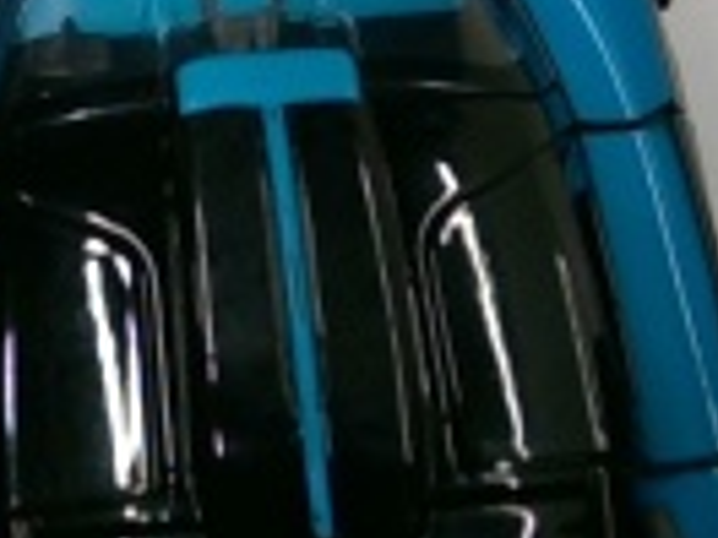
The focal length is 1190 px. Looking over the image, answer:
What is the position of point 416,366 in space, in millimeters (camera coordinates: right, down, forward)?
(3, 5, 69)

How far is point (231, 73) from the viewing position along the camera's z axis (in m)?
0.071

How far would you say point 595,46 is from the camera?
79mm

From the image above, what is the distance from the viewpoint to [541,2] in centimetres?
7.9

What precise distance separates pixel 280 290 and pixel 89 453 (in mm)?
14

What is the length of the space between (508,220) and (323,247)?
0.012 m

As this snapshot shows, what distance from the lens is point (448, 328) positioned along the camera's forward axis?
0.071 meters

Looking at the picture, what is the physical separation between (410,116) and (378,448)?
20 mm

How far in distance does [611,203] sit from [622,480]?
17mm

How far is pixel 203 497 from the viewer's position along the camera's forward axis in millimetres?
65

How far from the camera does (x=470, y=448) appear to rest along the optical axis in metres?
0.069

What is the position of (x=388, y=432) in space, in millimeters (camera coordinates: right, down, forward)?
(1, 9, 67)

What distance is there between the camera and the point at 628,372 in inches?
2.90

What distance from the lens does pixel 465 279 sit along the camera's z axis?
0.071 metres

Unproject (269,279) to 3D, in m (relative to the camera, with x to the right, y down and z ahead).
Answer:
(-0.005, 0.001, 0.068)

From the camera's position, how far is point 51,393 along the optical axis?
2.64 inches
